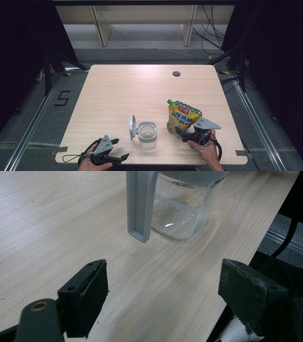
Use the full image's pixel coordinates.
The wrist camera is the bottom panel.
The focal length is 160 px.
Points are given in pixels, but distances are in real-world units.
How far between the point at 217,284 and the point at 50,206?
21.8 cm

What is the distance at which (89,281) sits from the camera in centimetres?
7.4

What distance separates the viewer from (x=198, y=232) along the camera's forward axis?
0.18m

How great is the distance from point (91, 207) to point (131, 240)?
7.7 cm

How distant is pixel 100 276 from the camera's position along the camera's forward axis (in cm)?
8.6

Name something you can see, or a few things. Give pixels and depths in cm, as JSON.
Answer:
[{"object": "jar", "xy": [179, 210], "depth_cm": 14.2}]

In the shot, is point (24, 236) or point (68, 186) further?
point (68, 186)

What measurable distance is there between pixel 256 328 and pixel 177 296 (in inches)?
3.00

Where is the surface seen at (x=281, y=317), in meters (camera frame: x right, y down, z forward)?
(0.052, 0.024, 0.062)

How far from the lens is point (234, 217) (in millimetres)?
204

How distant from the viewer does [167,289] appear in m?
0.14

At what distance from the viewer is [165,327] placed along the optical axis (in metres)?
0.12

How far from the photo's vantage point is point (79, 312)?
0.212 ft

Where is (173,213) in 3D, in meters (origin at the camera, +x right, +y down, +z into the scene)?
(0.021, -0.041, 0.148)

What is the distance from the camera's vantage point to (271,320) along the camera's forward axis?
6.4 centimetres

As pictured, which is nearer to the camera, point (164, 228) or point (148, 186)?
point (148, 186)

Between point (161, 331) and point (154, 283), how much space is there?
4.2 cm

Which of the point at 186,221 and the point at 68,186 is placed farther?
the point at 68,186
